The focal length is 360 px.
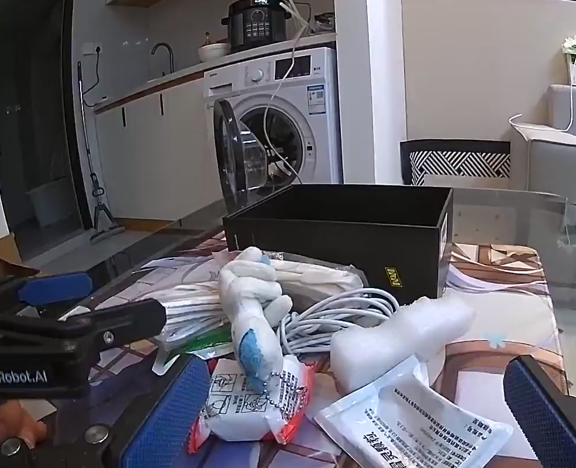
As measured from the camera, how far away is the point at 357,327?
191 mm

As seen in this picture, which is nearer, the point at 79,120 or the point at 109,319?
the point at 109,319

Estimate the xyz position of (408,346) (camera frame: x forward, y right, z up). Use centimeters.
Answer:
(17.9, 6.4, -6.1)

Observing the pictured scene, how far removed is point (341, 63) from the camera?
1.20m

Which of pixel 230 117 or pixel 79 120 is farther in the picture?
pixel 79 120

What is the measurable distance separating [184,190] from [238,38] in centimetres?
86.4

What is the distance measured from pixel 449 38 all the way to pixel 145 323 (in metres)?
1.77

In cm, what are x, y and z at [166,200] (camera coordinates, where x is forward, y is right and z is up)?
(203.6, -72.4, 20.4)

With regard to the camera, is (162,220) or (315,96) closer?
(315,96)

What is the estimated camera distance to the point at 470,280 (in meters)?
0.29

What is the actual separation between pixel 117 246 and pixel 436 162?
1.85 m

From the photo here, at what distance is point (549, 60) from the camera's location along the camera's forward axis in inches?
46.06

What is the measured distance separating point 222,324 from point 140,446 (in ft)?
0.54

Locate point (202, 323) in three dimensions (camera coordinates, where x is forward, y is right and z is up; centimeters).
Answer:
(22.2, -5.6, -5.6)

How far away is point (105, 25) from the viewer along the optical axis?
203.2cm

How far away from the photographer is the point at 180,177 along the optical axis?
1.91 m

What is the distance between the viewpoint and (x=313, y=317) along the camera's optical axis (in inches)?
8.59

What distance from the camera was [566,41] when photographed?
3.462 feet

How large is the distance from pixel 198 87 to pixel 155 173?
61.6 centimetres

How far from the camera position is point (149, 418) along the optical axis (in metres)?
0.07

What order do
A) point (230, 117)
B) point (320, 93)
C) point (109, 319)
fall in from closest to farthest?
1. point (109, 319)
2. point (230, 117)
3. point (320, 93)

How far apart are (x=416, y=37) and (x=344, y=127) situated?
2.340 feet

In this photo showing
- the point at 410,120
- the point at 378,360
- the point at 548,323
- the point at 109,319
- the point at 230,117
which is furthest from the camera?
the point at 410,120
